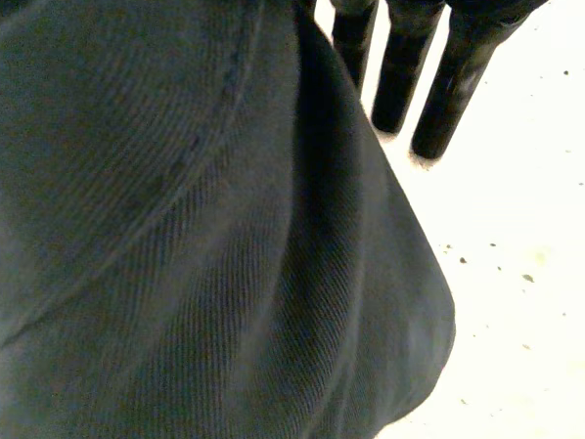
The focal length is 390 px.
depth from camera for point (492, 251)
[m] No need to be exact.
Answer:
0.48 metres
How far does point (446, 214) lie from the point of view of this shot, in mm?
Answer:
497 millimetres
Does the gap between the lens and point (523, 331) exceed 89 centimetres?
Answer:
No
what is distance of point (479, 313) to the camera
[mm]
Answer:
474 millimetres
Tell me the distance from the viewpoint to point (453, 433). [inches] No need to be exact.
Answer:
18 inches
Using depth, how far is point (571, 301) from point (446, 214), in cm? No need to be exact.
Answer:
17 centimetres
